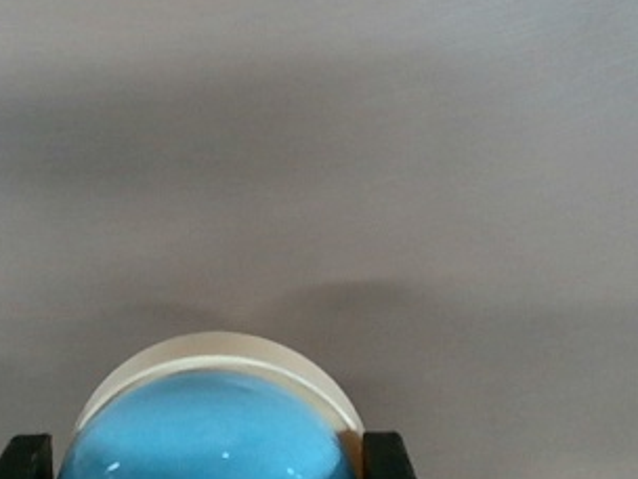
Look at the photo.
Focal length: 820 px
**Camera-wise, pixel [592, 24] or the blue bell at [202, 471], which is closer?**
The blue bell at [202, 471]

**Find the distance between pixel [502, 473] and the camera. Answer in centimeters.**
About 21 cm

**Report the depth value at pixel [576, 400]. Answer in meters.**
About 0.21 m

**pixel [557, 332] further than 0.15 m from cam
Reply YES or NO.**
YES

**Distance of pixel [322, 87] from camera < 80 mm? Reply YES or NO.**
NO

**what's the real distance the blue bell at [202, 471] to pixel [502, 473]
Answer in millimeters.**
About 104 mm

